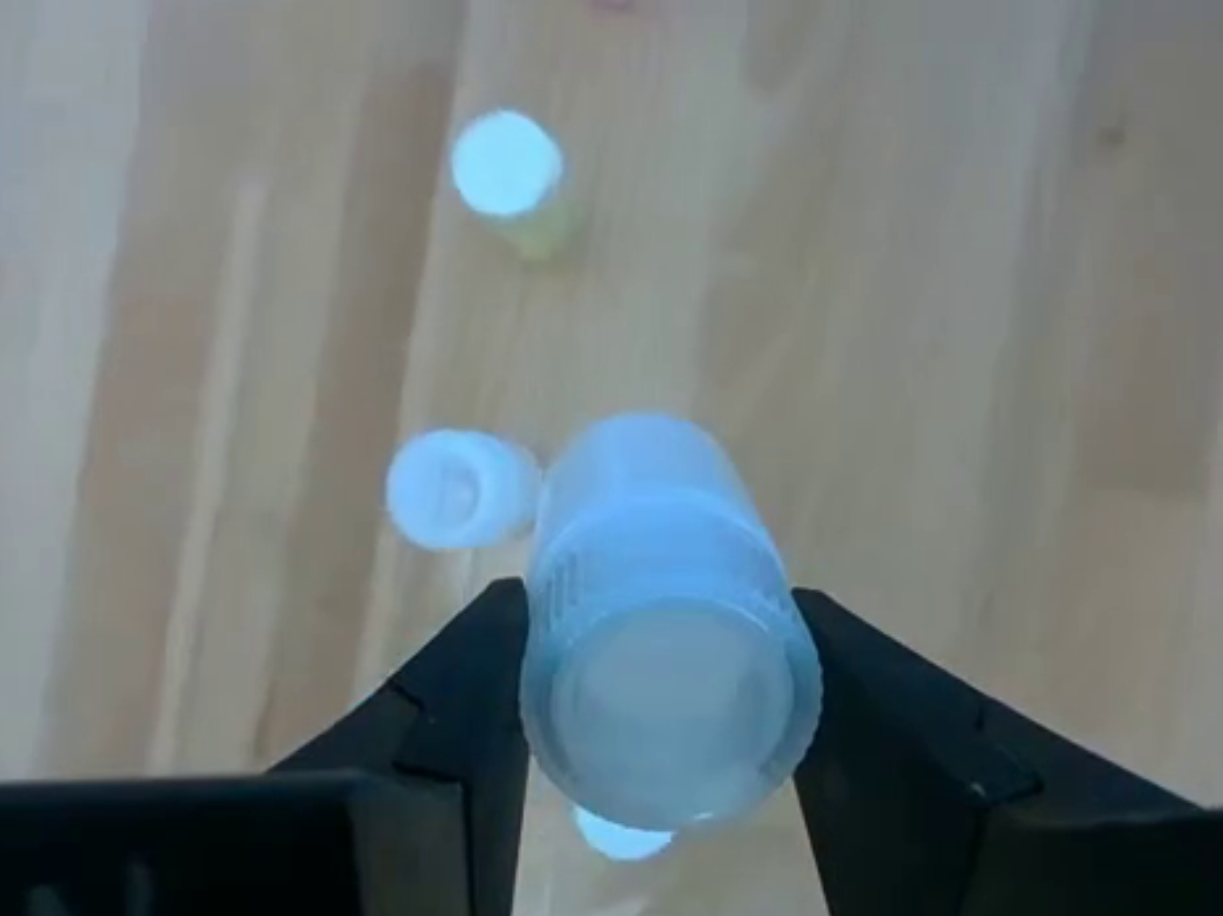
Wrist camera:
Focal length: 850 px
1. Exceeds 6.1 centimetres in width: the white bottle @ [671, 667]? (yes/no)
no
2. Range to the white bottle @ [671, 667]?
8.6 centimetres
